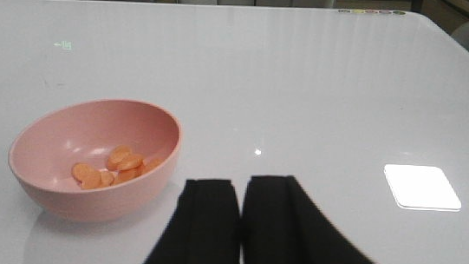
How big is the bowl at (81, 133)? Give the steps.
Real span ≈ 12.5 cm
Edges: (9, 161), (176, 161)
Apparent span = 176 − 9 = 167 px
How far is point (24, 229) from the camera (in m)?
0.34
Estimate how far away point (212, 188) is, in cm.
11.1
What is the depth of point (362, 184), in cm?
39.9
